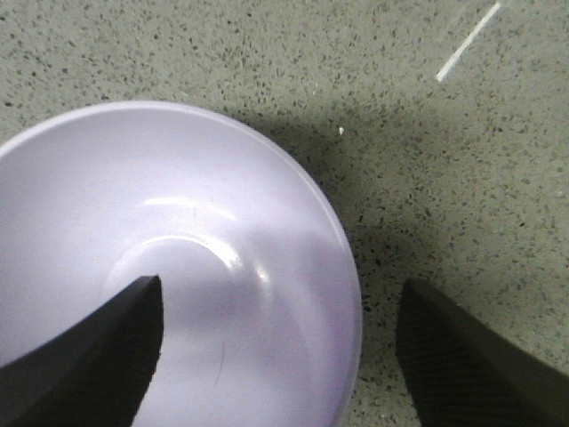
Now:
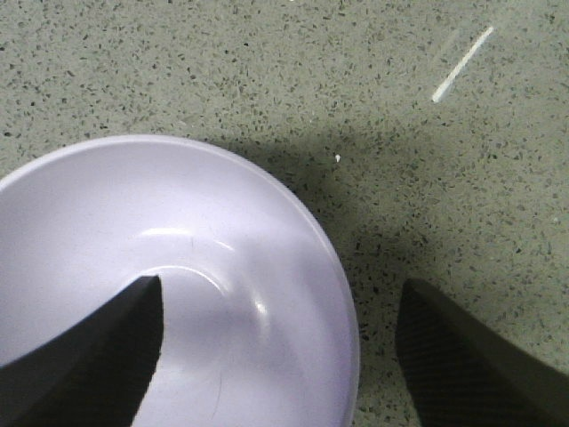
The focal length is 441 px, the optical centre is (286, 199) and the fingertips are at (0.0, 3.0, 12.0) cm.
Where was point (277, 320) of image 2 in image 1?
[280, 291]
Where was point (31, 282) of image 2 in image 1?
[32, 252]
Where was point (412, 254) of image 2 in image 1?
[414, 227]
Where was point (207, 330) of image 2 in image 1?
[210, 300]
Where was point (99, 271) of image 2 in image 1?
[101, 241]
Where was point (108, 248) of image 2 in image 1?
[110, 218]
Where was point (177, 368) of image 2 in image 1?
[180, 337]
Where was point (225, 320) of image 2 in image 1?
[227, 291]
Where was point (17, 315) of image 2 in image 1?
[17, 286]
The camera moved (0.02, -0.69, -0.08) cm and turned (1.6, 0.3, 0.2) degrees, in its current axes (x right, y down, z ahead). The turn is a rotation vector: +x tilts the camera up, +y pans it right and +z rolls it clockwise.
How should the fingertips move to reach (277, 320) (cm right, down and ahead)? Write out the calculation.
Match in image 1: (280, 291)
Lens distortion: small
With the camera's turn undone = (280, 291) rotated by (-1.6, -0.3, -0.2) degrees = (278, 304)
Shift in y = 304 - 320 = -16 px
Pixels from centre = 304 - 199 = 105 px
Depth = (focal length * move down - pixels from centre * move ahead) / shift = (441 * (-0.69) - 105 * (-0.08)) / (-16) = (-304.29 - (-8.4)) / (-16) = -295.89 / (-16) = 18.5 cm
Right of the camera = (x - centre x) * depth / focal length = (277 - 286) * 18.5 / 441 = -0.4 cm
Down from the camera = (y - centre y) * depth / focal length = (320 - 199) * 18.5 / 441 = 5.1 cm
Offset = (right, down, depth) - fingertips = (-0.4, 5.1, 18.5) - (0.0, 3.0, 12.0) = (-0.4, 2.1, 6.5) cm
Is that point where the fingertips would close? no
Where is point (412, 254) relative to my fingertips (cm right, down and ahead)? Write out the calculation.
Match in image 1: (414, 227)
Lens distortion: small
With the camera's turn undone = (414, 227) rotated by (-1.6, -0.3, -0.2) degrees = (412, 239)
Shift in y = 239 - 254 = -15 px
Pixels from centre = 239 - 199 = 40 px
Depth = (focal length * move down - pixels from centre * move ahead) / shift = (441 * (-0.69) - 40 * (-0.08)) / (-15) = (-304.29 - (-3.2)) / (-15) = -301.09 / (-15) = 20.1 cm
Right of the camera = (x - centre x) * depth / focal length = (412 - 286) * 20.1 / 441 = 5.7 cm
Down from the camera = (y - centre y) * depth / focal length = (254 - 199) * 20.1 / 441 = 2.5 cm
Offset = (right, down, depth) - fingertips = (5.7, 2.5, 20.1) - (0.0, 3.0, 12.0) = (5.7, -0.5, 8.1) cm
Is that point where the fingertips would close? no
